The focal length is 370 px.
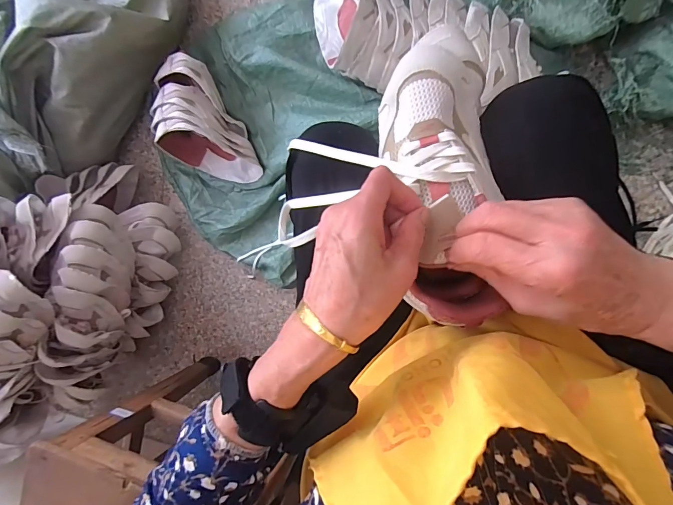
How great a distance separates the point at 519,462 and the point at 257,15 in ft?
3.218

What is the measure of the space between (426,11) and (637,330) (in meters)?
0.675

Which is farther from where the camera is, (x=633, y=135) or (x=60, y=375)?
(x=60, y=375)

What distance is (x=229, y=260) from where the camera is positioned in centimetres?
92.0

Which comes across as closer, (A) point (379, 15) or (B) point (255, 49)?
(A) point (379, 15)

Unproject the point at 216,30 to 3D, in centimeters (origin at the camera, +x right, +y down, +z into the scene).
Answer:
(-28.9, -53.5, 89.4)

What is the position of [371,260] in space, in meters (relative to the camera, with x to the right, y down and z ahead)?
(0.023, 0.005, 0.240)

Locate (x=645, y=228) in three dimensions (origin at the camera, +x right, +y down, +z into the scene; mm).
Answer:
(550, -43, 662)

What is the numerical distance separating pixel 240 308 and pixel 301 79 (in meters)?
0.554

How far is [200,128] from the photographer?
2.548 ft

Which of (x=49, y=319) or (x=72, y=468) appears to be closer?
(x=72, y=468)

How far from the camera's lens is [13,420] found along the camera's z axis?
2.522 feet

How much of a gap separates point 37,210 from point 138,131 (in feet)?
1.120

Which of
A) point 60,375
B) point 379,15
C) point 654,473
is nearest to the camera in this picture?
point 654,473

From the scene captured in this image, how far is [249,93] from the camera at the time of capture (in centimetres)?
88.8

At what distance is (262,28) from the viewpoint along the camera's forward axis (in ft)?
2.804

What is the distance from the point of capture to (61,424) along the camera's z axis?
90.9cm

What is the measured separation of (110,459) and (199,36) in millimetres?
935

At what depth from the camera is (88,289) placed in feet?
2.411

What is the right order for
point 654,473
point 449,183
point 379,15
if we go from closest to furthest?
point 654,473, point 449,183, point 379,15

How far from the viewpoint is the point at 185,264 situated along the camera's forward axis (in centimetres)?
95.7

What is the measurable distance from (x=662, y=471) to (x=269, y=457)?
0.818 ft

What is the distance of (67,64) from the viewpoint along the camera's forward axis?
2.527 feet
